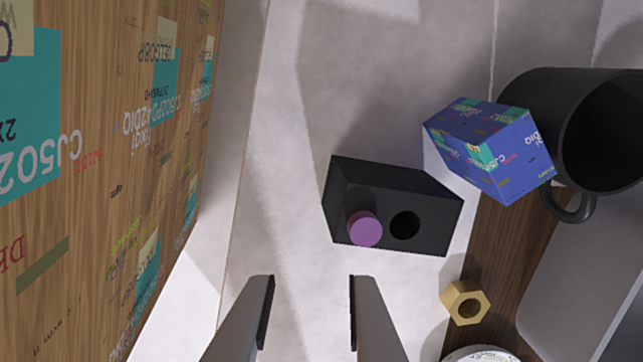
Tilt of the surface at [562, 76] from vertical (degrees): 0
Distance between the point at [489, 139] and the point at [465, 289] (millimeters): 186
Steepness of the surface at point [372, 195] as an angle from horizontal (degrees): 0
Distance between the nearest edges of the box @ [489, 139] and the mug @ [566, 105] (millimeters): 6
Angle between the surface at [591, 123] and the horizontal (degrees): 90
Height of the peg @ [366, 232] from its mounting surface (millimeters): 11
